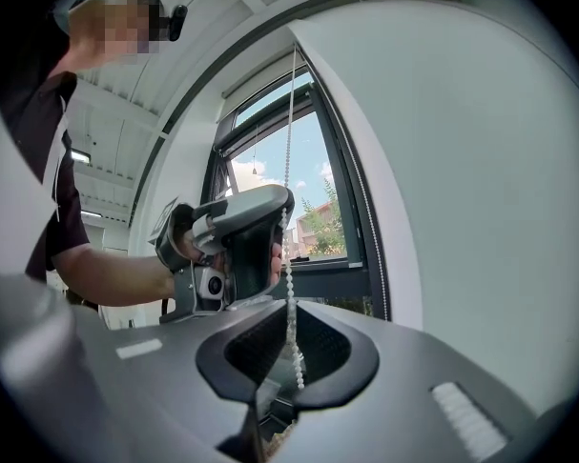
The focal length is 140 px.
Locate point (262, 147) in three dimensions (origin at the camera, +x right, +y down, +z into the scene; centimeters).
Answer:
(-15.2, -47.7, 74.5)

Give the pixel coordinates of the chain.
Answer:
[288,155]

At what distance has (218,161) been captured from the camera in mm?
776

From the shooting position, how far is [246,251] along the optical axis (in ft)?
0.549

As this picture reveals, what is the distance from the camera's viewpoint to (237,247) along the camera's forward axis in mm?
169

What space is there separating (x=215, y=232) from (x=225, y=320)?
9.5cm

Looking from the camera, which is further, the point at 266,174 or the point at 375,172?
the point at 266,174

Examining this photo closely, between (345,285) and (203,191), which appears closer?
(345,285)

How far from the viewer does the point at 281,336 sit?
3.58 inches

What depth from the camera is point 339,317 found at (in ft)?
0.235

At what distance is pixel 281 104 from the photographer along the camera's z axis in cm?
55.9

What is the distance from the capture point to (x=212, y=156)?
765mm

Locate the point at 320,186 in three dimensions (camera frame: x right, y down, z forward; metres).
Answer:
(0.128, -0.186, 0.568)

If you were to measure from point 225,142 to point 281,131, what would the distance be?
1.118 feet

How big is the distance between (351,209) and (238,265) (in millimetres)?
296

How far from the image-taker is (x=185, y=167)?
0.625 m

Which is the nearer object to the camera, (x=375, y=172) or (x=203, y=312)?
(x=203, y=312)

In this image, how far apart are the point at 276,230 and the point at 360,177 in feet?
0.888
